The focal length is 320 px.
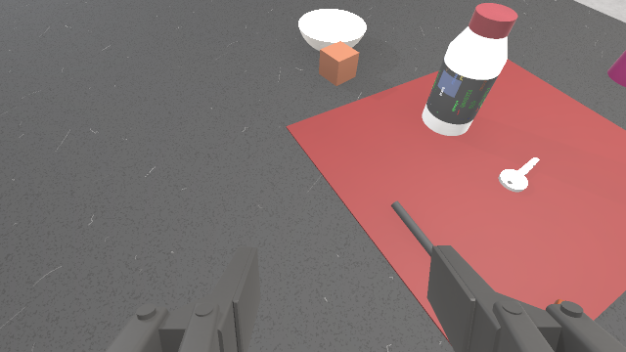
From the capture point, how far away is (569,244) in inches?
9.44

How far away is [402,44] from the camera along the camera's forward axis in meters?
0.41

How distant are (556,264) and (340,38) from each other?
0.33m

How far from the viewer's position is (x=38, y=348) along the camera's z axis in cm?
18.7

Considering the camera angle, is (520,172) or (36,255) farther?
(520,172)

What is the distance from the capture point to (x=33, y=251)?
0.22 metres

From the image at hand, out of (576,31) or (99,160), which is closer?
(99,160)

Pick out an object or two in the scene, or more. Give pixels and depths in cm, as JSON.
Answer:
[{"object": "bottle", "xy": [469, 70], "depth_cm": 25.5}, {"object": "key", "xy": [516, 177], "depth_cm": 27.4}, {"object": "bowl", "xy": [332, 27], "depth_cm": 41.5}, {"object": "block", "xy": [337, 63], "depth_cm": 33.1}]

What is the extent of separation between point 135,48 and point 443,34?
0.39 m

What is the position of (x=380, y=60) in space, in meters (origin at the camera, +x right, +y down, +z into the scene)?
(0.081, -0.140, 0.388)

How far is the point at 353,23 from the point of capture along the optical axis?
1.323ft

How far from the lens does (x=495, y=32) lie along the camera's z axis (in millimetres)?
236

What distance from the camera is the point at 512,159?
0.29 metres

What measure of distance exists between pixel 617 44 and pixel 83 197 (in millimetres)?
648

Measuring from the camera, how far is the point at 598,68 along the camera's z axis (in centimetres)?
39.4

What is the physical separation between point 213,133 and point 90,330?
176 mm

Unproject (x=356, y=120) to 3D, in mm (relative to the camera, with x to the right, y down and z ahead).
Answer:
(43, -55, 317)

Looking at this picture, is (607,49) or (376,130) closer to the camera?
(376,130)
